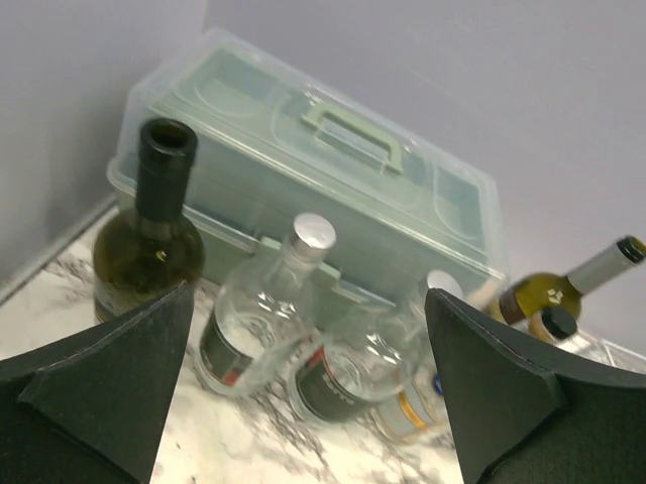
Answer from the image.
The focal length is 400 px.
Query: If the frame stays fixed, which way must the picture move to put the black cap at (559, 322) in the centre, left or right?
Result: left
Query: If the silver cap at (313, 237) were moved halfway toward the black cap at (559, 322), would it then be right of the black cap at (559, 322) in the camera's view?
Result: no
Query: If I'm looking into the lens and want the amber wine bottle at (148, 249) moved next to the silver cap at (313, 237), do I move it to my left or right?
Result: left
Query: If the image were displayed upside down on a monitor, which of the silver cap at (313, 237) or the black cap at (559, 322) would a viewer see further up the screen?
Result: the black cap
